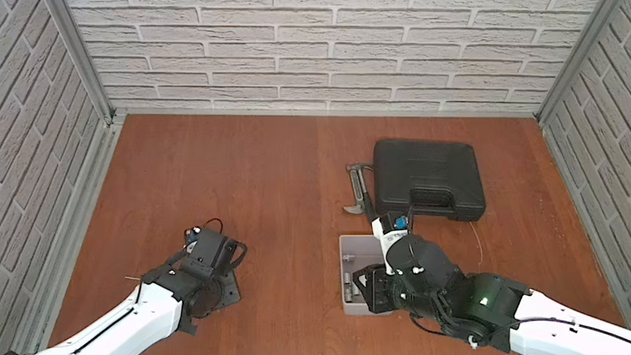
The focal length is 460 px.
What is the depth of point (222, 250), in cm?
70.3
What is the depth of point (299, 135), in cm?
119.4
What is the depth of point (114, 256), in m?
0.967
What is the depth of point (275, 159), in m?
1.136
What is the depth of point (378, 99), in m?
1.238
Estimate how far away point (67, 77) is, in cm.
107.8
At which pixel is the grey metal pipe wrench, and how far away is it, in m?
(356, 172), 1.104 m
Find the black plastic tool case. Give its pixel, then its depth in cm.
(412, 177), 103.8 cm
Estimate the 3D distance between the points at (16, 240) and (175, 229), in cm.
30.0
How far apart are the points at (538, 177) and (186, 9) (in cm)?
91.8
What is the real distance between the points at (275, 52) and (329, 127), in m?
0.238
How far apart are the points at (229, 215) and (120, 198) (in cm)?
26.4
